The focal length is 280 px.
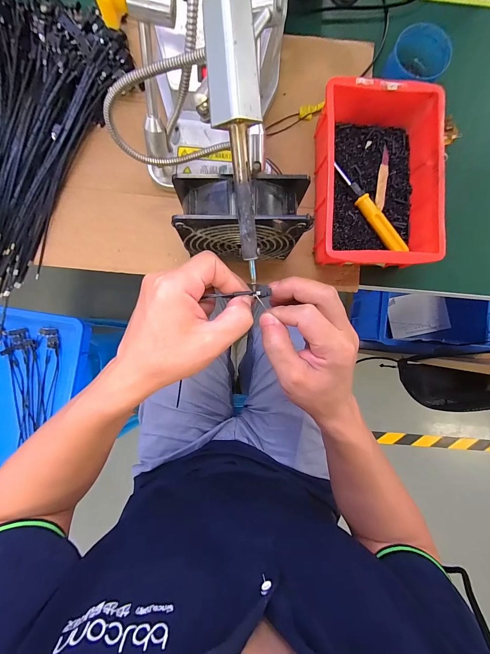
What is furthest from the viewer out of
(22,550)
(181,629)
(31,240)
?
(31,240)

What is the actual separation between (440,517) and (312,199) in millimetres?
1843

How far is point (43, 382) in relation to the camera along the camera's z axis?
2.010 feet

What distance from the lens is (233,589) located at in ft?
0.72

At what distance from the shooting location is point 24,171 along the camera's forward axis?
328 mm

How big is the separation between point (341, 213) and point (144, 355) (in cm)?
28.7

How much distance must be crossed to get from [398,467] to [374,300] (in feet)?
4.33

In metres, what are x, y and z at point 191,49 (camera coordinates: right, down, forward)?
(-0.039, -0.202, 0.203)

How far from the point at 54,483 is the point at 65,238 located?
0.27 meters

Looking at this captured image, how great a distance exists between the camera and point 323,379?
0.24m

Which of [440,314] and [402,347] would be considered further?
[440,314]

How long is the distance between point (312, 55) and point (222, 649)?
22.79 inches

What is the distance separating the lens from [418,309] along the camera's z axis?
1035mm

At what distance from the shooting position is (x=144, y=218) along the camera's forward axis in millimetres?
352

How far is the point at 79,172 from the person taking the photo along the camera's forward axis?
34.7 centimetres

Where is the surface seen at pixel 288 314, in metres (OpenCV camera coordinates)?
(0.038, -0.011, 0.242)

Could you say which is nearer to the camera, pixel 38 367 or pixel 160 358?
pixel 160 358

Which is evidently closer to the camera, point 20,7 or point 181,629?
point 181,629

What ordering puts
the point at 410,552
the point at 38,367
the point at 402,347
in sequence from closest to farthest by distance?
1. the point at 410,552
2. the point at 38,367
3. the point at 402,347

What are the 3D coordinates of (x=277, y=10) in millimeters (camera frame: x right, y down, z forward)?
(26, -261, 230)

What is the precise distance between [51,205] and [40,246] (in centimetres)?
5.3

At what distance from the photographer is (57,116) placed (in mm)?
329

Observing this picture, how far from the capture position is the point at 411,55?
339 millimetres
